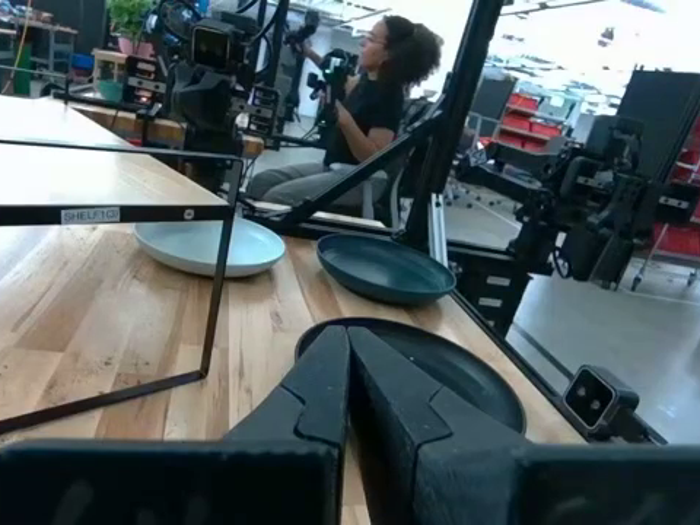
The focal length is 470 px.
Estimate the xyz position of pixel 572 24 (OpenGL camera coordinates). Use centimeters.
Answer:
(192.4, 207.6, -427.9)

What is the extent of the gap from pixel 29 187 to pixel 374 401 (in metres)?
0.275

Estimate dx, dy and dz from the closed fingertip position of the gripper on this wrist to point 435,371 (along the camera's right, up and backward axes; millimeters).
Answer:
(84, -88, -369)

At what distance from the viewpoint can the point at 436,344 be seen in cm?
49.9

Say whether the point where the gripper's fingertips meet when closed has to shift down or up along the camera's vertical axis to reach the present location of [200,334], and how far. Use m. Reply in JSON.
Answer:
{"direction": "down", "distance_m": 0.049}

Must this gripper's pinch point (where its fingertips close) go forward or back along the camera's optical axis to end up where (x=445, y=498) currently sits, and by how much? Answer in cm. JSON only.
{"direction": "back", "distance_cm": 5.7}

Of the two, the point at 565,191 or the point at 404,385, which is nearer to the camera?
the point at 404,385

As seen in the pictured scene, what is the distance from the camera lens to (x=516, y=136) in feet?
15.013

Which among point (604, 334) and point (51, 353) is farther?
point (604, 334)

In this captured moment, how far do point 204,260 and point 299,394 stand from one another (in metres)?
0.540

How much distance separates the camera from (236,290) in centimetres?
54.8

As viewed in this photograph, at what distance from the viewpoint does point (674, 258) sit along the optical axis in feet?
13.664

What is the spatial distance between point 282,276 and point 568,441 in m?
0.365

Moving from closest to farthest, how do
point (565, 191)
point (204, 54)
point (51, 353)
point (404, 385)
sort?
point (404, 385) < point (51, 353) < point (204, 54) < point (565, 191)

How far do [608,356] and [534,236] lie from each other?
2072mm

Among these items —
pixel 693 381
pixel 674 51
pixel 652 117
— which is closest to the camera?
pixel 693 381

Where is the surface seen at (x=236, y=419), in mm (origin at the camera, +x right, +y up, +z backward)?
(-86, -118, -349)

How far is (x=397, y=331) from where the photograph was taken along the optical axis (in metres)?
0.505

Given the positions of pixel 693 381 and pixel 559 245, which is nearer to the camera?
pixel 559 245

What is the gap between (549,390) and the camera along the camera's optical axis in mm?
500

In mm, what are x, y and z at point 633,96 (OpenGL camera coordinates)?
(2108, 1237, -3710)

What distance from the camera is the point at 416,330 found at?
19.90 inches

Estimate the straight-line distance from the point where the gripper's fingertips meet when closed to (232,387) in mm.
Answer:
301

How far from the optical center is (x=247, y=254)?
62.2 centimetres

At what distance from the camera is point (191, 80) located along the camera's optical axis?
0.540 metres

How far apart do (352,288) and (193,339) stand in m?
0.245

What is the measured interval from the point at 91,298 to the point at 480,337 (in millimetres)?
441
